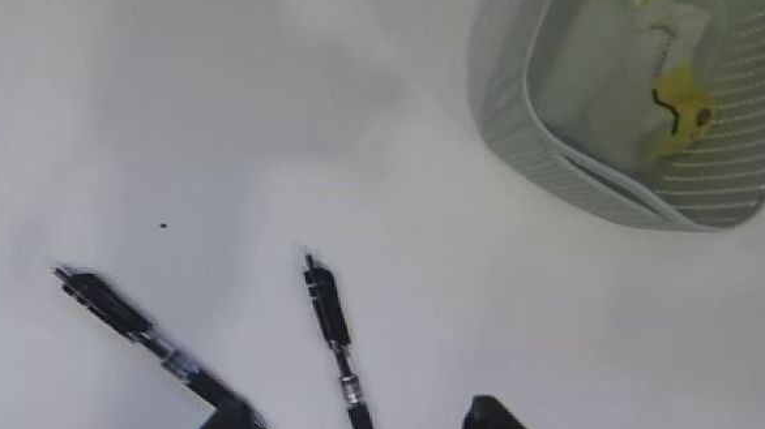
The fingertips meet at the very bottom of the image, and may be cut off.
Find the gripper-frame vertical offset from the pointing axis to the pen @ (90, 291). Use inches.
It's 2.9 inches down.
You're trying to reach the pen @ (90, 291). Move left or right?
That's left.
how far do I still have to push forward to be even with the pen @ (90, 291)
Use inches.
I'd say 8.5 inches.
